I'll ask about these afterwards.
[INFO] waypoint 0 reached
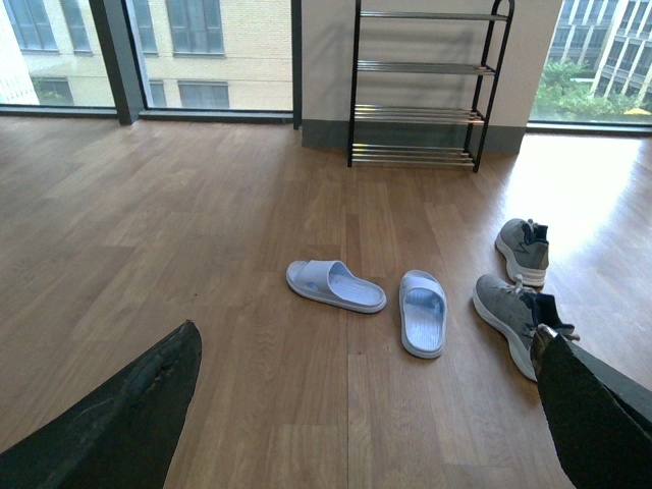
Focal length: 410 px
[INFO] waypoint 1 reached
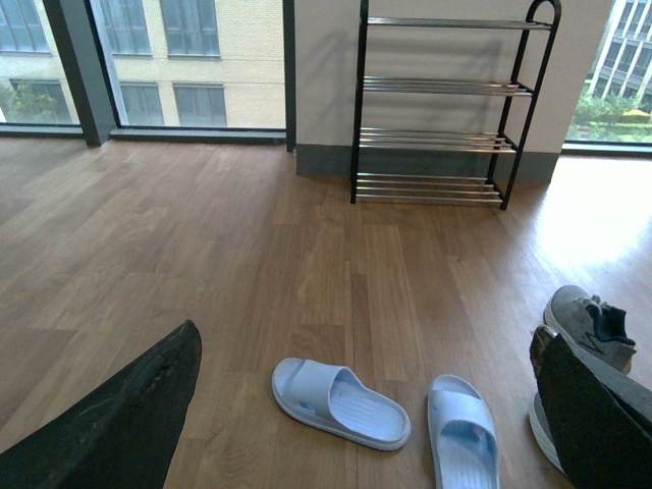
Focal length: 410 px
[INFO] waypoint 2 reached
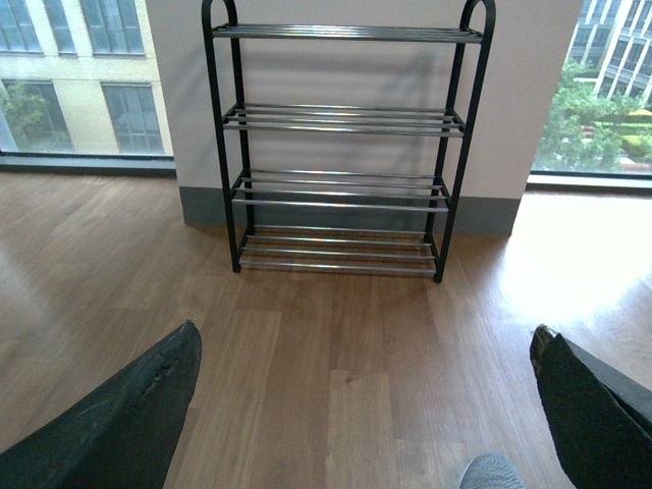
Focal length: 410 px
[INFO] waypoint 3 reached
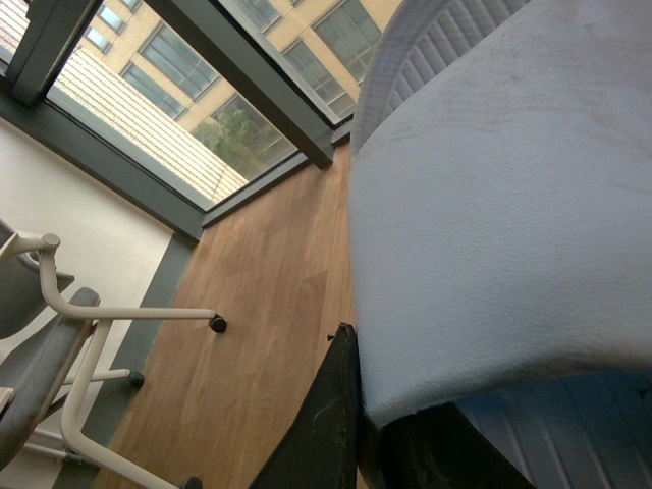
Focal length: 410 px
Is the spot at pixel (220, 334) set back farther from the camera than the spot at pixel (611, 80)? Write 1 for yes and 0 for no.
1
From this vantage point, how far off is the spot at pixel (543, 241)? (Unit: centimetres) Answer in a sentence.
The camera sees the spot at pixel (543, 241) at a depth of 6.0cm.
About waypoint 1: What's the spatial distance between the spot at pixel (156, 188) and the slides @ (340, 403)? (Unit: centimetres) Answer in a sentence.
Measured in 3D, the distance from the spot at pixel (156, 188) to the slides @ (340, 403) is 103.6cm.
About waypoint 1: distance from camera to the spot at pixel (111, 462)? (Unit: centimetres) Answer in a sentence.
The distance from the camera to the spot at pixel (111, 462) is 6.6cm.
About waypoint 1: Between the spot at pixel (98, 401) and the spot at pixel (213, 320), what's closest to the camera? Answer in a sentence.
Weighing the spot at pixel (98, 401) against the spot at pixel (213, 320) for camera distance, the nearer is the spot at pixel (98, 401).
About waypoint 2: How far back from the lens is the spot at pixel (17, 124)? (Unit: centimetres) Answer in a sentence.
By my estimate, the spot at pixel (17, 124) is 150.4cm from the camera.
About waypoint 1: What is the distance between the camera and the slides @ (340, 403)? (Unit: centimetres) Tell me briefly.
The slides @ (340, 403) have a depth from the camera of 64.1cm.
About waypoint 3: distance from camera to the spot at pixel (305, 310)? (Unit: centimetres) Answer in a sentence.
The range from the camera to the spot at pixel (305, 310) is 100.3cm.
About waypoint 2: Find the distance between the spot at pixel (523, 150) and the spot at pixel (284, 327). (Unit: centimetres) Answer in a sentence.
The spot at pixel (523, 150) and the spot at pixel (284, 327) sit about 75.2cm from each other.
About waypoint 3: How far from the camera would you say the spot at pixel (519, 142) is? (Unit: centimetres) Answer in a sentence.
Relative to the camera, the spot at pixel (519, 142) sits at a depth of 7.0cm.
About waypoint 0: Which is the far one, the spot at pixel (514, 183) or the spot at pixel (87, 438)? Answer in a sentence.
As for the spot at pixel (514, 183) and the spot at pixel (87, 438), the farther away is the spot at pixel (514, 183).
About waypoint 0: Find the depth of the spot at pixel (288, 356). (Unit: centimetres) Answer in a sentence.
The camera sees the spot at pixel (288, 356) at a depth of 74.1cm.
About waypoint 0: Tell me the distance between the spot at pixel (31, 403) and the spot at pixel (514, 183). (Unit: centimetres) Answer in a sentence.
Measured point to point, the spot at pixel (31, 403) and the spot at pixel (514, 183) are 145.2cm apart.
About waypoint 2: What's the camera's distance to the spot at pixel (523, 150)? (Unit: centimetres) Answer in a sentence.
The image puts the spot at pixel (523, 150) at a depth of 103.7cm.
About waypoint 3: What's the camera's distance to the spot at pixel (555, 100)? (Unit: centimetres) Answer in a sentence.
The distance between the lens and the spot at pixel (555, 100) is 7.2cm.
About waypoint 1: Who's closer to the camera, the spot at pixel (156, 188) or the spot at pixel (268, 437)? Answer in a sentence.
Checking the spot at pixel (156, 188) against the spot at pixel (268, 437), the one with less depth is the spot at pixel (268, 437).
